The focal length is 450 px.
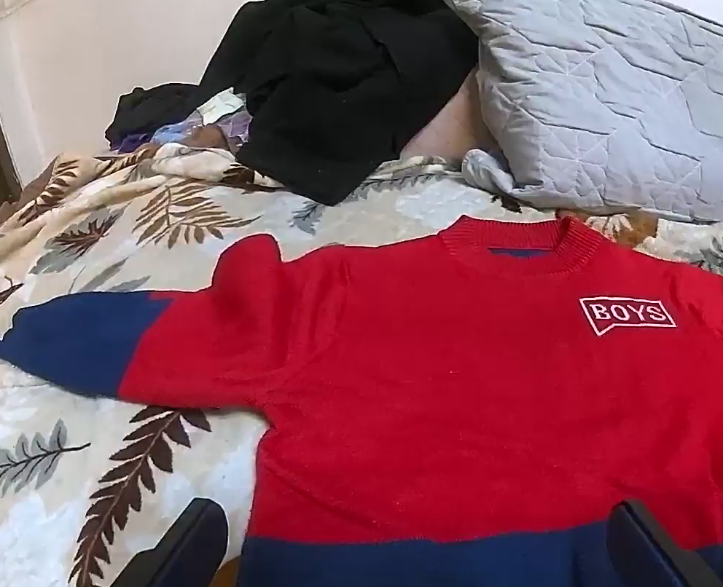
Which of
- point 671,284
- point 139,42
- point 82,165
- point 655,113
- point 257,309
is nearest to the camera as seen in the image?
point 257,309

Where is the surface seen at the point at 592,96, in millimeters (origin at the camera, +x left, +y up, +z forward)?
(-259, 246, 444)

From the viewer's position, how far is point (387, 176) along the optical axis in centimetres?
56.3

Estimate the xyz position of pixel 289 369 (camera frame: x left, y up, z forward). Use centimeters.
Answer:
(4.7, -4.9, 28.8)

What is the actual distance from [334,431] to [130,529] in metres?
0.142

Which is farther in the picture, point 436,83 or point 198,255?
point 436,83

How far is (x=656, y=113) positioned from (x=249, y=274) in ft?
1.626

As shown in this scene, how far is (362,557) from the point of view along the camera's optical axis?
190 mm

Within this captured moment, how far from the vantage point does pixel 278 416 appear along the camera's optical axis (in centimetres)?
25.9

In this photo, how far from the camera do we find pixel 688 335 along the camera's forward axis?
0.307 metres

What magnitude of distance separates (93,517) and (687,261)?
567 mm

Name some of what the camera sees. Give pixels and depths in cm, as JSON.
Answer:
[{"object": "leaf-print blanket", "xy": [51, 455], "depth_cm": 25.7}]

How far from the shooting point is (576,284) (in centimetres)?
36.3

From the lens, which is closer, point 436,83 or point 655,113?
point 655,113

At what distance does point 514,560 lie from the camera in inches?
7.16

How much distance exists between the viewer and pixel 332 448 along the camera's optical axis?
241mm

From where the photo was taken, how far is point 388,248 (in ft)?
1.347

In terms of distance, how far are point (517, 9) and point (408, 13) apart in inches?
8.20
